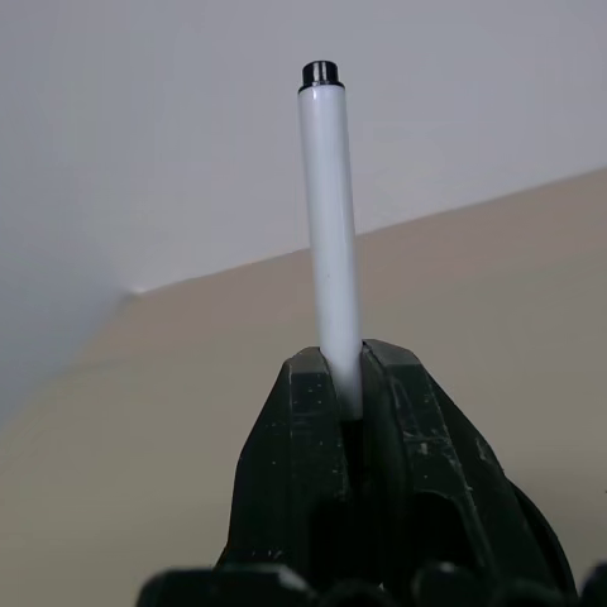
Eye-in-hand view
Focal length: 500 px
(1) How much distance separates the camera from the white marker? [m]
Solution: 0.09 m
(2) What's the real length of the white marker, longest dimension? [m]
Solution: 0.06 m
